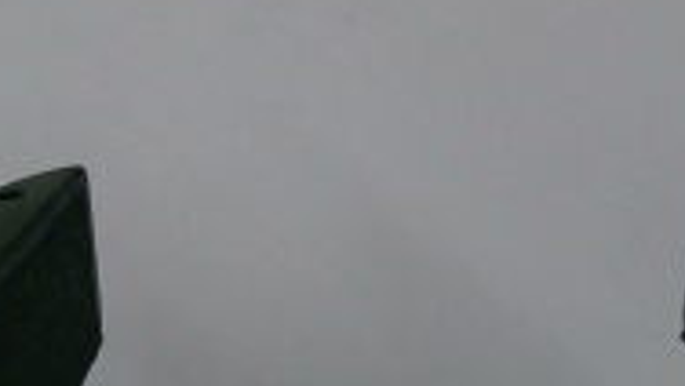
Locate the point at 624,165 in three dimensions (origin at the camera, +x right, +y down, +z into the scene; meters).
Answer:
(0.085, -0.008, 0.241)

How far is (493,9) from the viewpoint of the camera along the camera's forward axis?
267mm

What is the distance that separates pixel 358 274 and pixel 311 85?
60 millimetres

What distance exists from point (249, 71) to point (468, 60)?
0.235 ft

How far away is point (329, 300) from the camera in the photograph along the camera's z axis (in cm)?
18.8

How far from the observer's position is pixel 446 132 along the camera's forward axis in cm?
22.8

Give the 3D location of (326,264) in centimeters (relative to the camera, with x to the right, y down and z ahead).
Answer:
(-0.4, 1.7, 19.3)

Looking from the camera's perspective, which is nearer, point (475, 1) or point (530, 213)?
point (530, 213)

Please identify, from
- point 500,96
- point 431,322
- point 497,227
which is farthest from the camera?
point 500,96

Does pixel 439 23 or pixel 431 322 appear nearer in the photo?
pixel 431 322

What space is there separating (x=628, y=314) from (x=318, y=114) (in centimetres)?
9.8

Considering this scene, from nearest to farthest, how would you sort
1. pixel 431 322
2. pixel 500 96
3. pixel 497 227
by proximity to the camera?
pixel 431 322
pixel 497 227
pixel 500 96

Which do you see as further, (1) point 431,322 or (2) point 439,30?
(2) point 439,30

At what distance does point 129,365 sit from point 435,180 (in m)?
0.095

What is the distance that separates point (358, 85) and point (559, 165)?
6.3 centimetres

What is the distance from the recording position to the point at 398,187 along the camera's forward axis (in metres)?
0.213

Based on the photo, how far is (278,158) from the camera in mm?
207

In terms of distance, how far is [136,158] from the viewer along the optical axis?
0.195 metres

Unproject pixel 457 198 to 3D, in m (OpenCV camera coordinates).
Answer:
(0.031, 0.001, 0.216)

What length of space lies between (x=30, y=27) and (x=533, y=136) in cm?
14.6

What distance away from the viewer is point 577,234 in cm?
22.0

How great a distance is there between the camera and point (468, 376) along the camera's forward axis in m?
0.186

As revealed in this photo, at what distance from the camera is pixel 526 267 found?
209 millimetres
